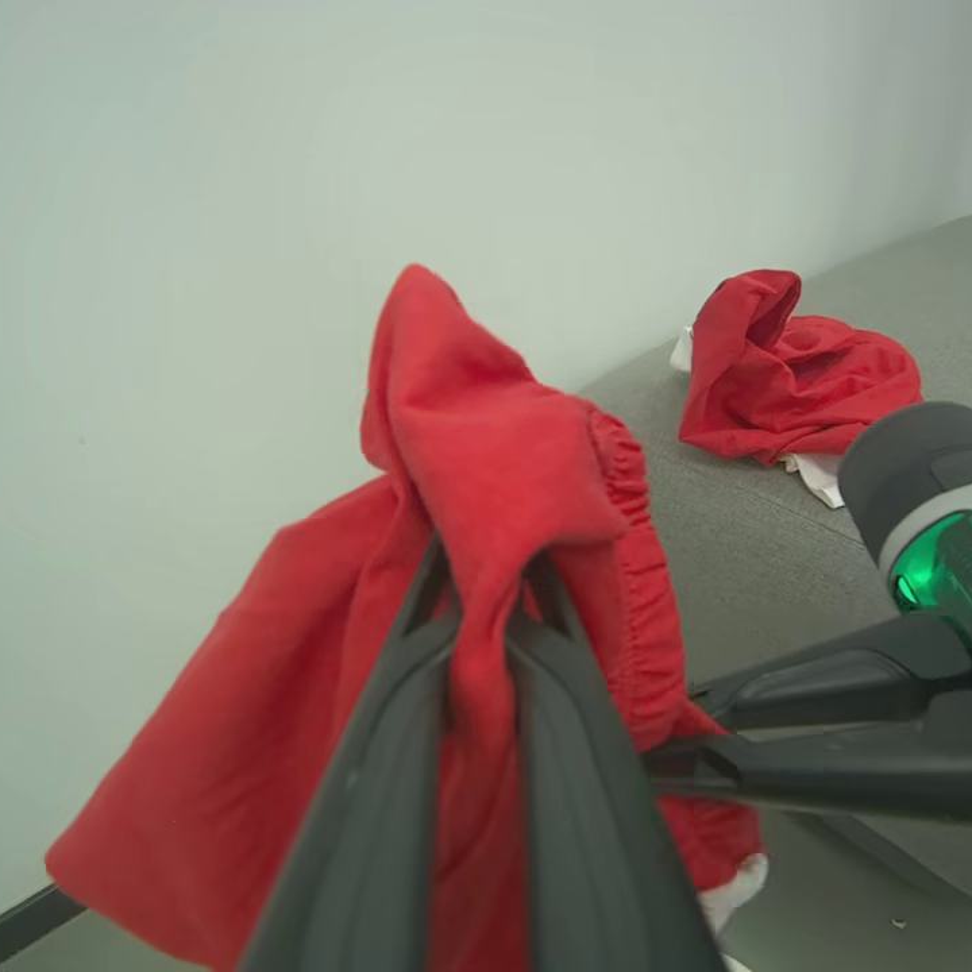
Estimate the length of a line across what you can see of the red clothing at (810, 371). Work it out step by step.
Actual span ≈ 16.3 cm
Endpoints: (693, 356), (919, 386)
Span in pixels = √((919 − 693)² + (386 − 356)²) = 228 px
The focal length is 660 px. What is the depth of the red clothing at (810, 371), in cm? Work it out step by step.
Depth = focal length × actual span / span in pixels = 660 × 16.3 / 228 = 47.2 cm
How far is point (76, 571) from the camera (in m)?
0.480
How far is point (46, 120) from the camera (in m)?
0.369
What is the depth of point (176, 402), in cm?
48.0
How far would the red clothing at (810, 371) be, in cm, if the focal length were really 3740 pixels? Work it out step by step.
Depth = focal length × actual span / span in pixels = 3740 × 16.3 / 228 = 267.4 cm
